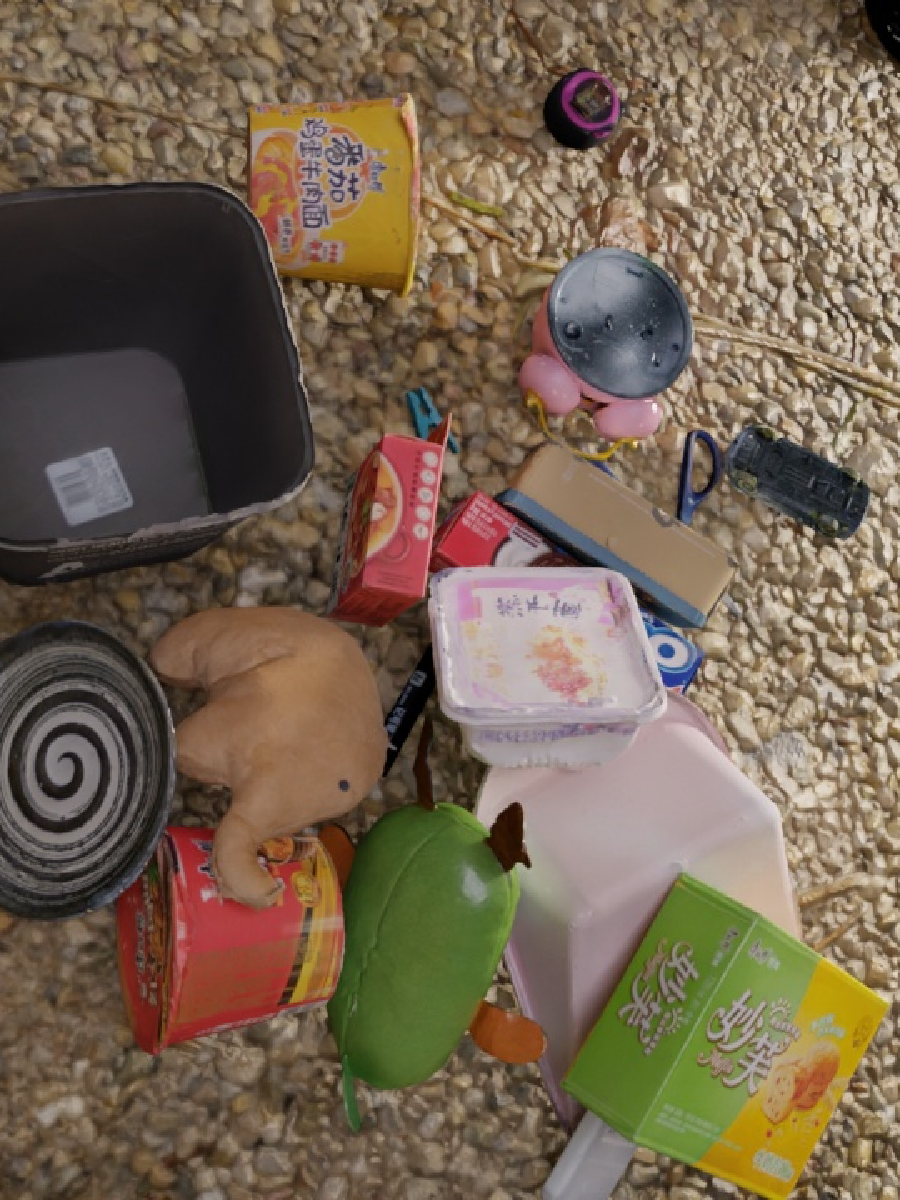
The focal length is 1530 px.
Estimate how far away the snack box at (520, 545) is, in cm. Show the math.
Edges: (424, 651), (702, 656)
True size ≈ 19.7 cm
Size in pixels = √((702 − 424)² + (656 − 651)²) = 278 px
Distance from the camera = focal length × true size / size in pixels = 1530 × 19.7 / 278 = 108.4 cm
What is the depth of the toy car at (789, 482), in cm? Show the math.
Edges: (728, 446), (864, 517)
True size ≈ 11.9 cm
Size in pixels = √((864 − 728)² + (517 − 446)²) = 153 px
Distance from the camera = focal length × true size / size in pixels = 1530 × 11.9 / 153 = 119.0 cm
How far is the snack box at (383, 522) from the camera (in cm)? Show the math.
Edges: (403, 435), (372, 626)
True size ≈ 12.9 cm
Size in pixels = √((403 − 372)² + (626 − 435)²) = 193 px
Distance from the camera = focal length × true size / size in pixels = 1530 × 12.9 / 193 = 102.3 cm
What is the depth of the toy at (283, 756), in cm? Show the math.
Edges: (196, 614), (272, 905)
True size ≈ 18.4 cm
Size in pixels = √((272 − 196)² + (905 − 614)²) = 301 px
Distance from the camera = focal length × true size / size in pixels = 1530 × 18.4 / 301 = 93.5 cm
